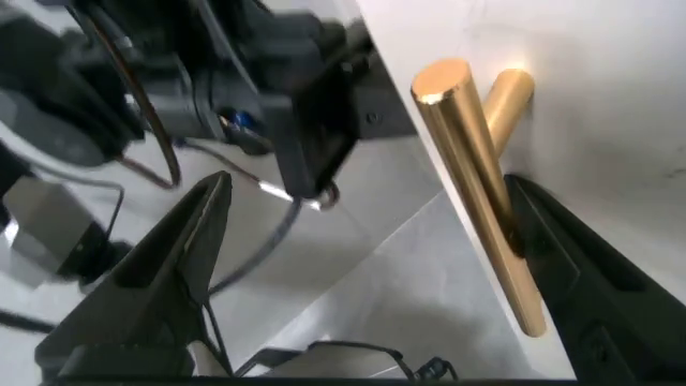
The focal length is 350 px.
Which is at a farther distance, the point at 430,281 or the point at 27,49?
the point at 430,281

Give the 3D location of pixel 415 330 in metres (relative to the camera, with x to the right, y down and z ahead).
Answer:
(0.157, 0.297, 0.751)

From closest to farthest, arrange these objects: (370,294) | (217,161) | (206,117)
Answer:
(206,117) → (217,161) → (370,294)

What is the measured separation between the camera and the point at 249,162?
65.6 cm

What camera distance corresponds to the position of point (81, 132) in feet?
0.605

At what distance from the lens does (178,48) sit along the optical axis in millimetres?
157

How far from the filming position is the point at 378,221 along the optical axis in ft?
2.758

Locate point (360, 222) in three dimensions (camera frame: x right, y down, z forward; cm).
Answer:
(4.4, 7.1, 82.2)

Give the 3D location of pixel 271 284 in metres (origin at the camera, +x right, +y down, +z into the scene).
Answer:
(-0.164, 0.217, 0.822)

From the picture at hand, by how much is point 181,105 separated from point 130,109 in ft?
0.136

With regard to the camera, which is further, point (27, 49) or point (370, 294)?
point (370, 294)

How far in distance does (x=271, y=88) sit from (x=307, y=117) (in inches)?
0.67

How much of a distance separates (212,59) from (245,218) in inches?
22.37

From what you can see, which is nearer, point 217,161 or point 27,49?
point 27,49

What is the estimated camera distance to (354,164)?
0.726 meters

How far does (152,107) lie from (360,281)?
0.783 meters

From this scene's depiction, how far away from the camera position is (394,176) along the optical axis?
2.558 feet

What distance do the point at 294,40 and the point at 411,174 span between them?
66.8 cm

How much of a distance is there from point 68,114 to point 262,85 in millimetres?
118

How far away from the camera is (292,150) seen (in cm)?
14.2

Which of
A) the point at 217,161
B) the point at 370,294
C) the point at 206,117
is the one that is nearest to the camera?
the point at 206,117

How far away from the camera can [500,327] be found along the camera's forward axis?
67.5 cm

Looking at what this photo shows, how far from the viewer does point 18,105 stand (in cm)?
17.5
